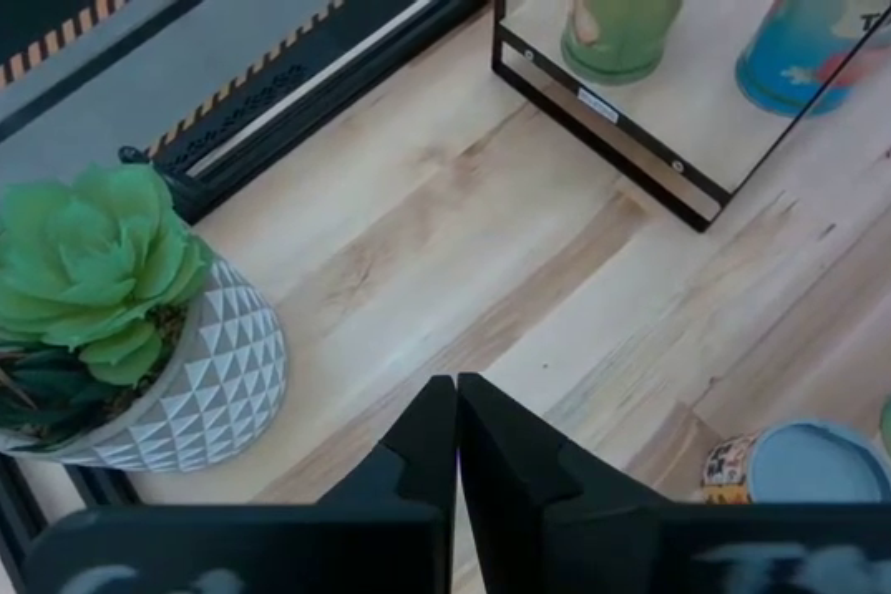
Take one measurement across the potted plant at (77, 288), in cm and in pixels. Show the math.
Real size: about 12.5 cm
Opposite edges: (77, 178), (77, 463)
Size in pixels = 463 - 178 = 285 px
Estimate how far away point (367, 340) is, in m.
0.360
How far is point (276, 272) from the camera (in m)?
0.386
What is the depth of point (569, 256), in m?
0.365
